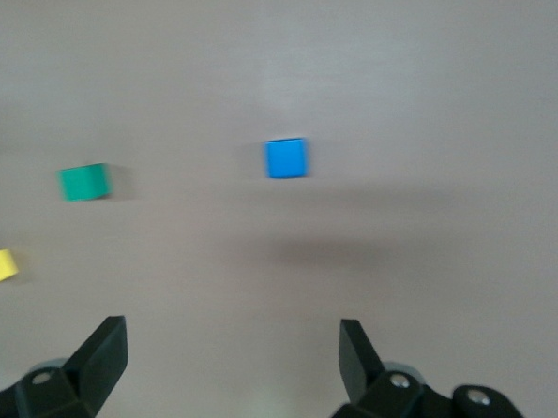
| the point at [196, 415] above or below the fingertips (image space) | below |
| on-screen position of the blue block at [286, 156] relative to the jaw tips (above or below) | above |
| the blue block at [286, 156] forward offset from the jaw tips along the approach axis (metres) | 0.33 |
